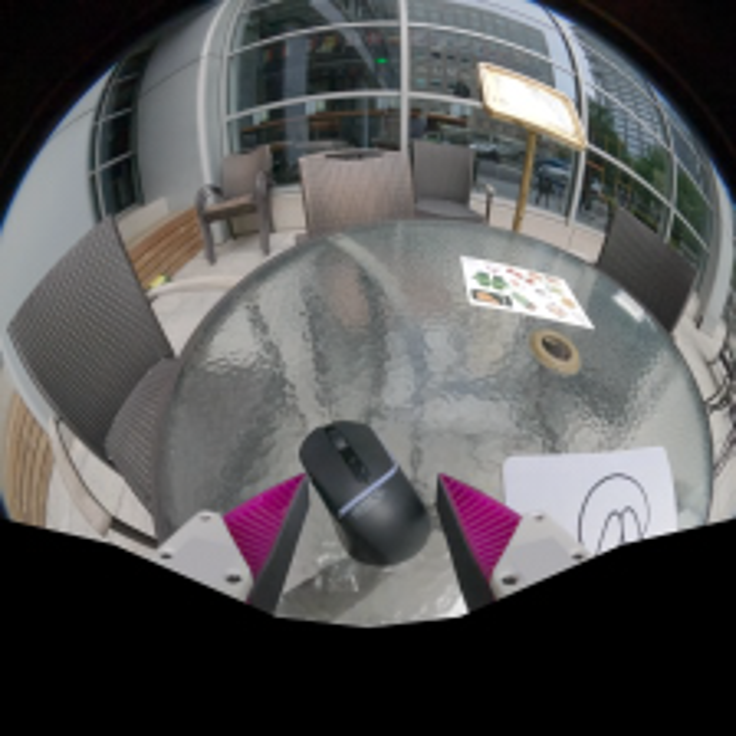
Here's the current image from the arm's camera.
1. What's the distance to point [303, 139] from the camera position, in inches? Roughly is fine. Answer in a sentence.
From the viewpoint of this photo, point [303, 139] is 94 in away.
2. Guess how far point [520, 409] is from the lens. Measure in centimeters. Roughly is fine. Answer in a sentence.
From where the picture was taken, point [520, 409] is about 25 cm away.
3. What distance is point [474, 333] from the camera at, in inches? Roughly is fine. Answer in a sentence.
Point [474, 333] is at a depth of 13 in.
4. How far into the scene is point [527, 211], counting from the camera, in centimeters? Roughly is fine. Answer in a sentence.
Point [527, 211] sits 216 cm from the camera.
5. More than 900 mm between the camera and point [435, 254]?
no
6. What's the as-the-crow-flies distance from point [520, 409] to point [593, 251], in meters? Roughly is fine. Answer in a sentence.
As the crow flies, point [520, 409] to point [593, 251] is 3.31 m.
